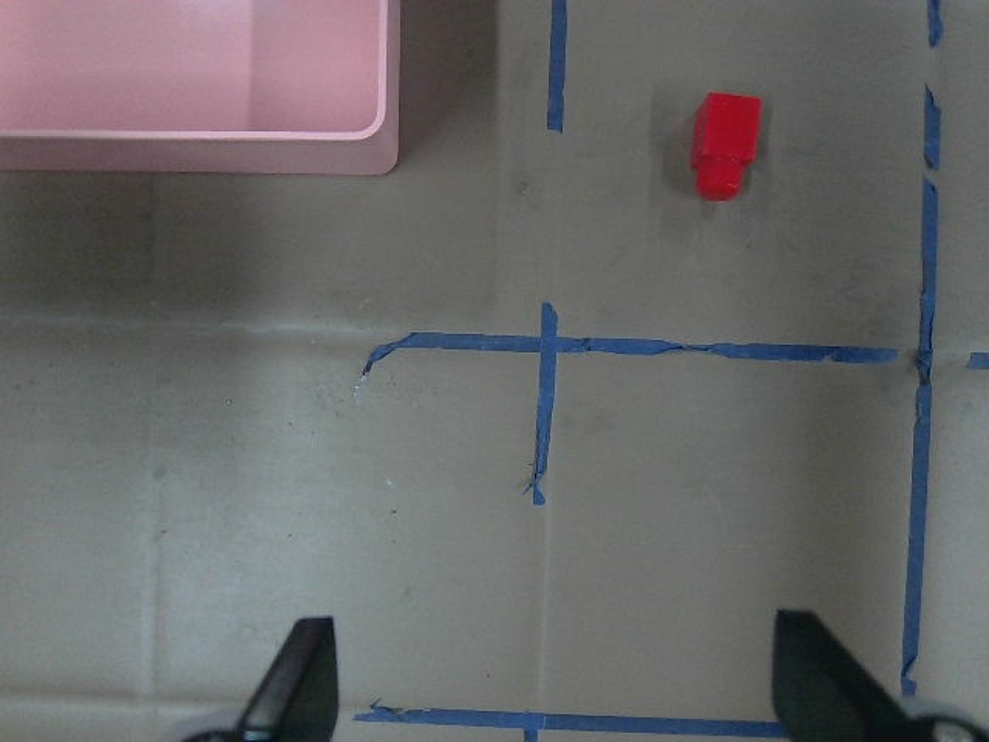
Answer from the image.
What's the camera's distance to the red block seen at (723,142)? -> 42.1 centimetres
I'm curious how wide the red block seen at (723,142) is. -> 3.6 centimetres
